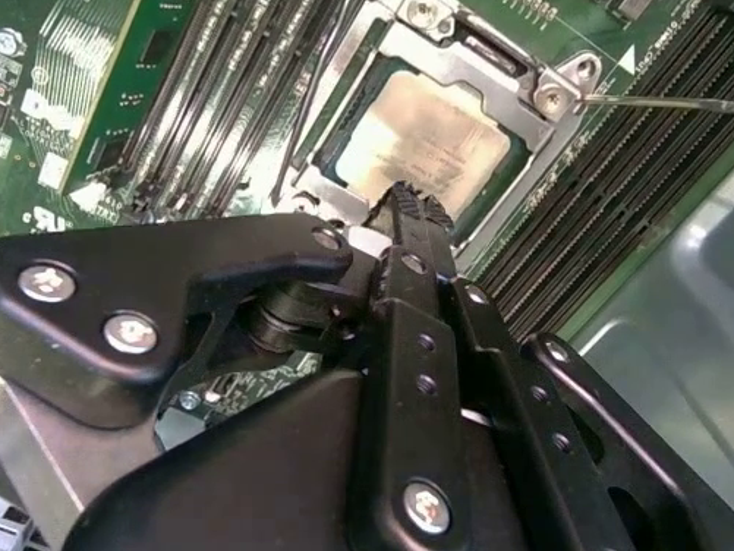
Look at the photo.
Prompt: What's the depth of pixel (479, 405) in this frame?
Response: Roughly 9.9 cm

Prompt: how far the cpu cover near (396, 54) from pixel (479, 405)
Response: Roughly 10.7 cm

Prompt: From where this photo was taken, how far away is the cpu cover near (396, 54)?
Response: Roughly 16.3 cm

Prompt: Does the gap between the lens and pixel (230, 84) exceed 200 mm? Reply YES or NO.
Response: NO

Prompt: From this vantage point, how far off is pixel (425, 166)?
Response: Roughly 17.8 cm

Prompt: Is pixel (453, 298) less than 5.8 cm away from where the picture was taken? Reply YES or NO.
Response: NO

